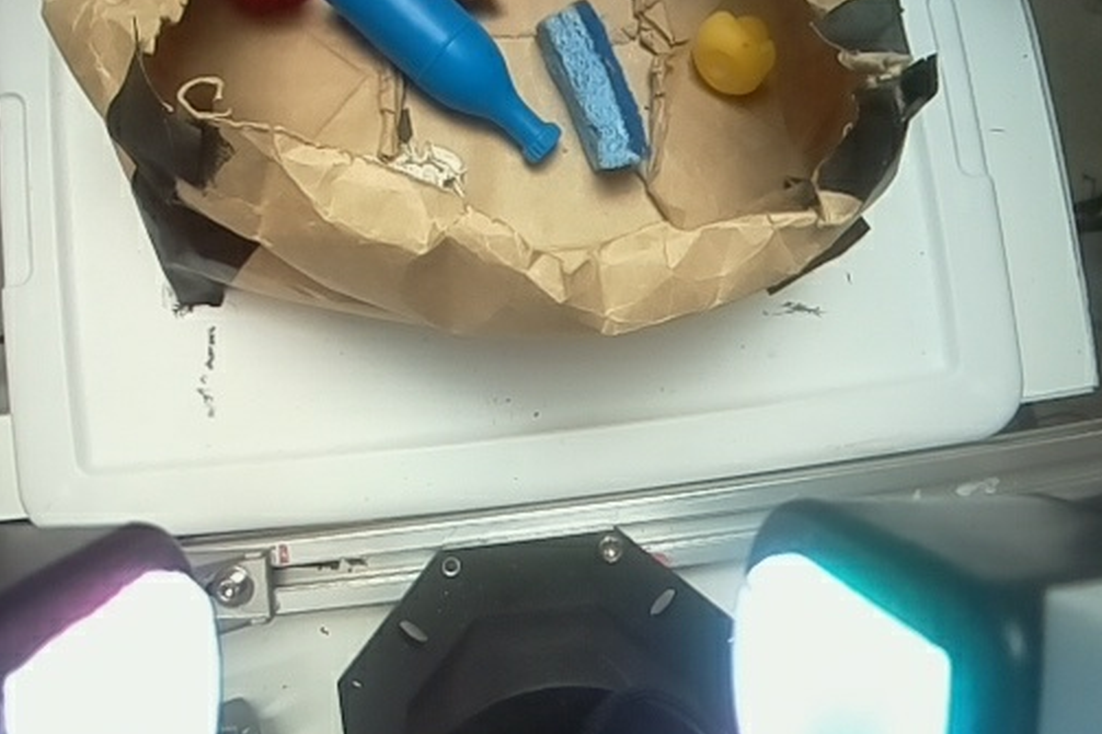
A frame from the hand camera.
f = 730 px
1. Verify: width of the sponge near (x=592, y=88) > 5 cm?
no
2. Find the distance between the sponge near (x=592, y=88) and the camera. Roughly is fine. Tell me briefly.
Approximately 27 cm.
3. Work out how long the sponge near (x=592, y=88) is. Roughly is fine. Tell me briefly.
Maybe 7 cm.
